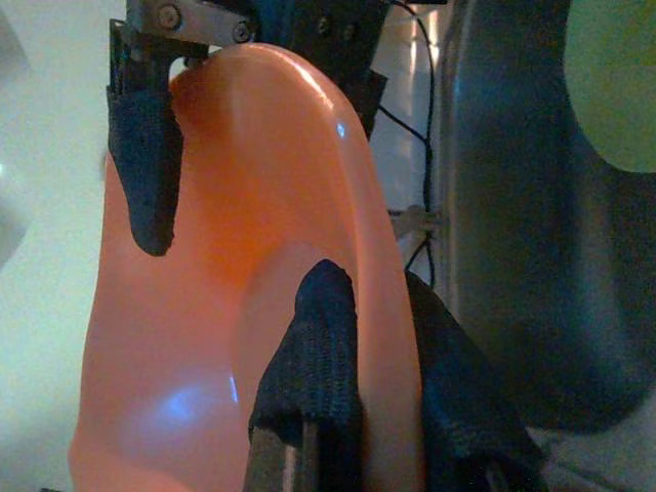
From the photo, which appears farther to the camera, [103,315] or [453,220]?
[453,220]

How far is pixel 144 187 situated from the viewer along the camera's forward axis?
0.132 meters

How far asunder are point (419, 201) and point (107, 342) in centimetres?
50.9

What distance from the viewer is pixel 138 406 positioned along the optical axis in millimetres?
197

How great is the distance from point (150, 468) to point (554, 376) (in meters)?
0.385

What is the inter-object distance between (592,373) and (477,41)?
0.405m

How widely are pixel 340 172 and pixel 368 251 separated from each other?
1.6cm

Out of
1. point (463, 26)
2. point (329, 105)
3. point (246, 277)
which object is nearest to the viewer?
point (329, 105)

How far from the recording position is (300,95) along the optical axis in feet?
0.293

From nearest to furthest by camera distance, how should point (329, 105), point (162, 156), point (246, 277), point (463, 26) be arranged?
point (329, 105) < point (162, 156) < point (246, 277) < point (463, 26)

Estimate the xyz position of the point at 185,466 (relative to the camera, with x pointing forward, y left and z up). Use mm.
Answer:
(183, 64, -96)

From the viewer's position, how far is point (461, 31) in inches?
20.41

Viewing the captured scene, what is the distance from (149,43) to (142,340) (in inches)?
5.40

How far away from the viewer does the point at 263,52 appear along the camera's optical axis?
0.102m

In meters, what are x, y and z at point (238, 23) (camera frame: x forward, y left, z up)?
(0.121, 0.027, 0.068)

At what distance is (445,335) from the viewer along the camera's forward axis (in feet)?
0.218

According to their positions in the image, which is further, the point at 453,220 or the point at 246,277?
the point at 453,220

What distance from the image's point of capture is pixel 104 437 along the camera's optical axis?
0.195 m

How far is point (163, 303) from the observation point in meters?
0.198

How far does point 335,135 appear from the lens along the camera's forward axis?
0.073 meters

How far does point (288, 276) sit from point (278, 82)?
0.077 metres

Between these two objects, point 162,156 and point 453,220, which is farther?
point 453,220

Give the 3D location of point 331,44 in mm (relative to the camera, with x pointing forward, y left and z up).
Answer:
(123, -1, 62)
